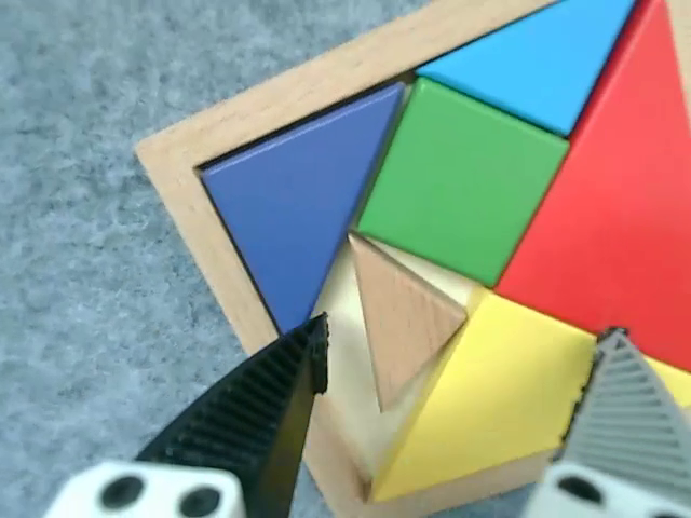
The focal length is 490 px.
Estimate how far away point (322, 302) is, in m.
0.12
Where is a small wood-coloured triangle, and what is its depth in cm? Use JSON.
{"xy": [400, 317], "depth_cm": 12.0}
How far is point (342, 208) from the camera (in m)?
0.11
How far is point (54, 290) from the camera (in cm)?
12.7
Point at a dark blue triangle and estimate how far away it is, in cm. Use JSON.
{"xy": [293, 206], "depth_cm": 11.0}
